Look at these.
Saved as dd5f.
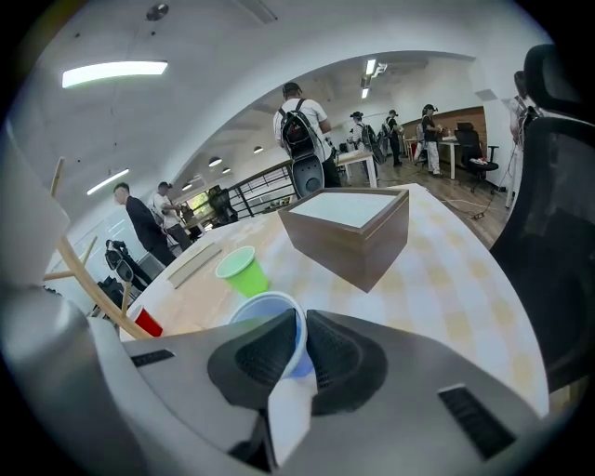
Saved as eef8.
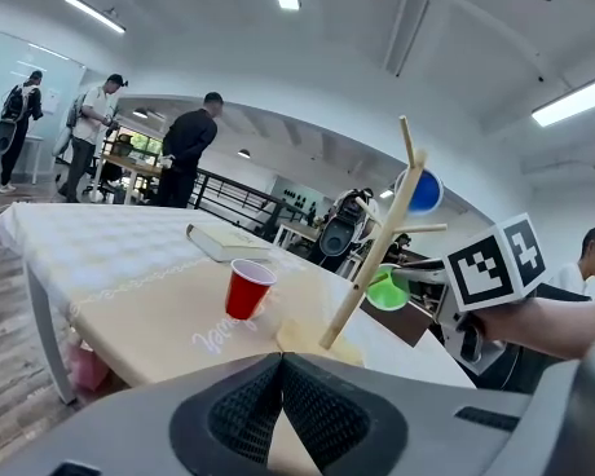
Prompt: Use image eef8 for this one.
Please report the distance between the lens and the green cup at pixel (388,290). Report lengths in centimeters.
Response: About 29.5 cm.

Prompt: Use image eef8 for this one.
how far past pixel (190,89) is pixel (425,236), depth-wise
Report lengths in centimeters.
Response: Looks like 153.5 cm.

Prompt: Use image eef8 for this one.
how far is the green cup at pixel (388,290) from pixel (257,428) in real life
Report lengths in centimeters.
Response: They're about 28.1 cm apart.

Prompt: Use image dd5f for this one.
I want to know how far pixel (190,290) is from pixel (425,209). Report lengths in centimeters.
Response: Approximately 64.9 cm.

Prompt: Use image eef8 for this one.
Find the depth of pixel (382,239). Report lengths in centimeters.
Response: Approximately 26.8 cm.

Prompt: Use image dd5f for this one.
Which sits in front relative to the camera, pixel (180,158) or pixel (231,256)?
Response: Closer: pixel (231,256)

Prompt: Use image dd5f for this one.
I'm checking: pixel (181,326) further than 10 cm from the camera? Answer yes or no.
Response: Yes.

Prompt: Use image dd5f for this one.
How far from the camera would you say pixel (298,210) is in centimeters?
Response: That's 24.9 cm.

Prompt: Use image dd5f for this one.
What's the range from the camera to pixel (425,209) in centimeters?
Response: It's 26.0 cm away.

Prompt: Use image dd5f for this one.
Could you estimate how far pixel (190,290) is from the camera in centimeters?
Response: 33.1 cm or so.

